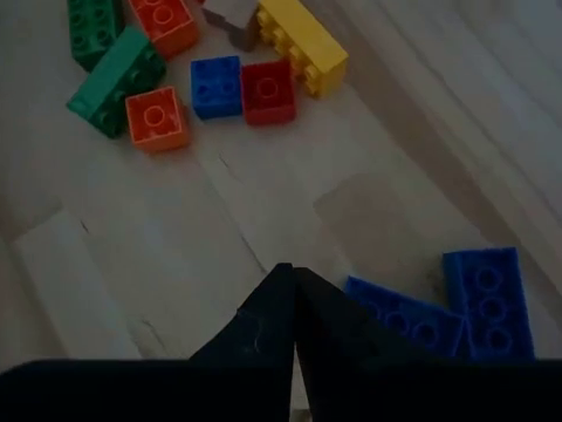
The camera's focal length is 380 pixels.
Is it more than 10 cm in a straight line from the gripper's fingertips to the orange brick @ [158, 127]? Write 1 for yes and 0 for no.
1
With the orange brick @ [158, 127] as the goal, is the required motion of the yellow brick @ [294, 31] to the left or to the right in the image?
Left.
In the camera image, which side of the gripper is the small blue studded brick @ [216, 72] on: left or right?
Left.
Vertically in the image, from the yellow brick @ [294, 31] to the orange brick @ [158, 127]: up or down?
Down.
